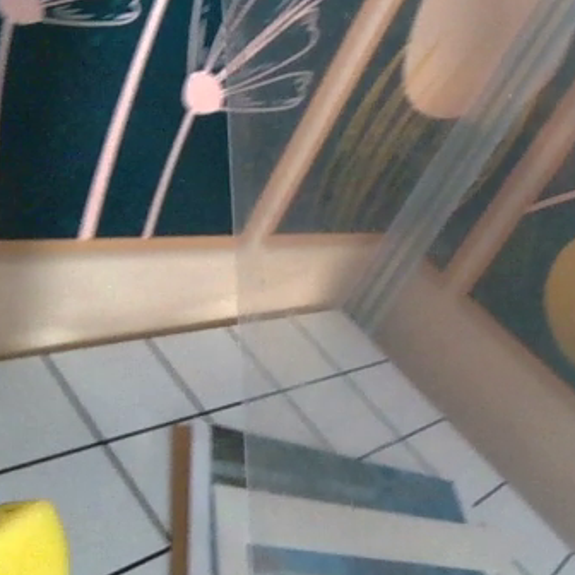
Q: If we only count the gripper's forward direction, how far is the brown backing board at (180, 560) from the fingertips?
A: around 265mm
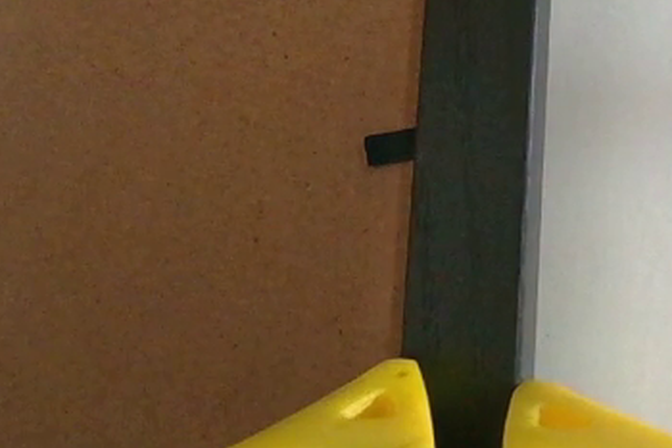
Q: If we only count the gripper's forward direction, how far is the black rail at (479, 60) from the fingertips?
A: around 31mm
